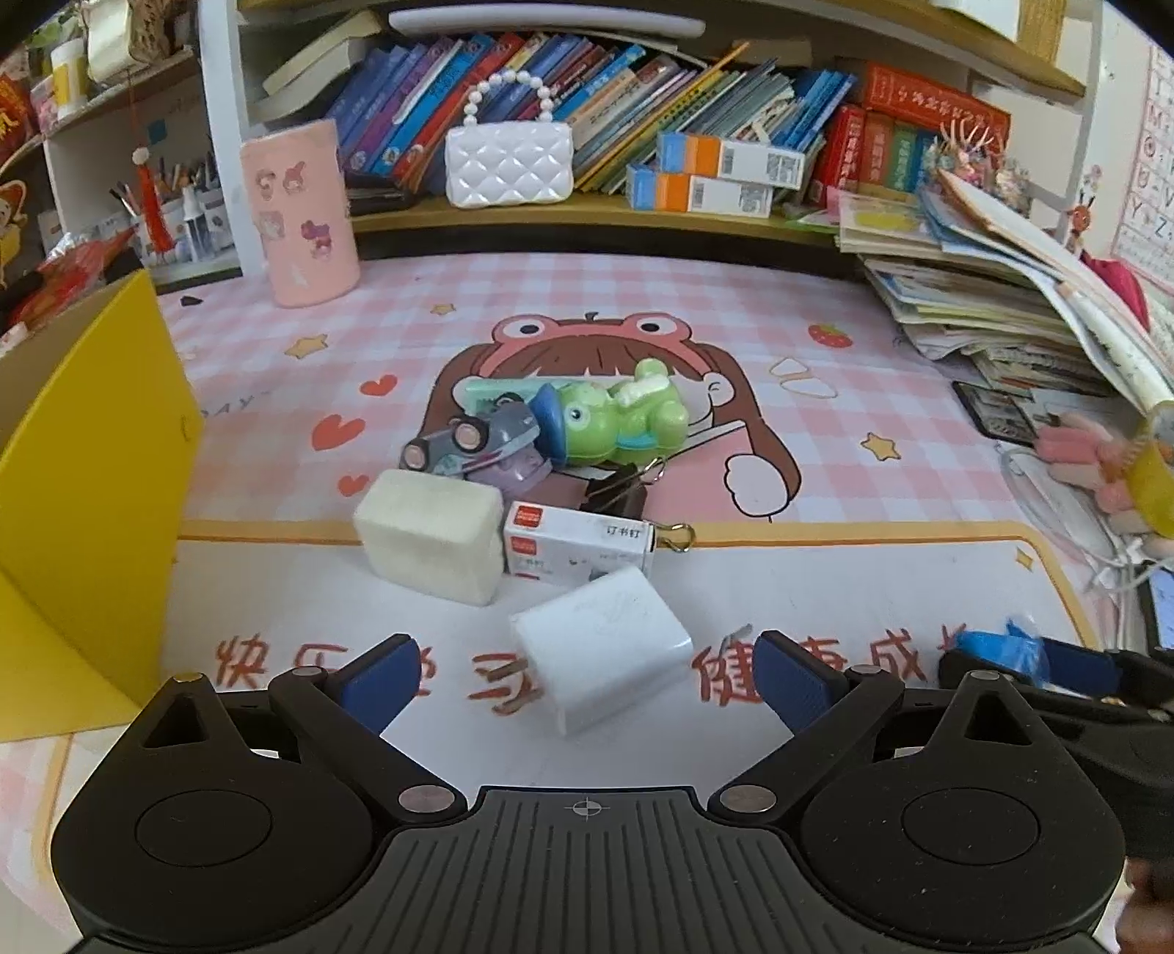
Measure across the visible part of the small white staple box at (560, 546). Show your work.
Actual span: about 5.5 cm
Edge pixels: (502, 537), (650, 561)
Apparent span = sqrt((650 - 502)^2 + (561 - 537)^2) = 150 px
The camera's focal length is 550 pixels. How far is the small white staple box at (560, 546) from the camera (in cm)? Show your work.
Depth = focal length * actual span / apparent span = 550 * 5.5 / 150 = 20.2 cm
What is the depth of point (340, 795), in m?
0.057
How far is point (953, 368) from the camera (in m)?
0.369
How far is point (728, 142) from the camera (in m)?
0.421
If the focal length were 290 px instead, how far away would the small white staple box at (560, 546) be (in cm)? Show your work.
Depth = focal length * actual span / apparent span = 290 * 5.5 / 150 = 10.6 cm
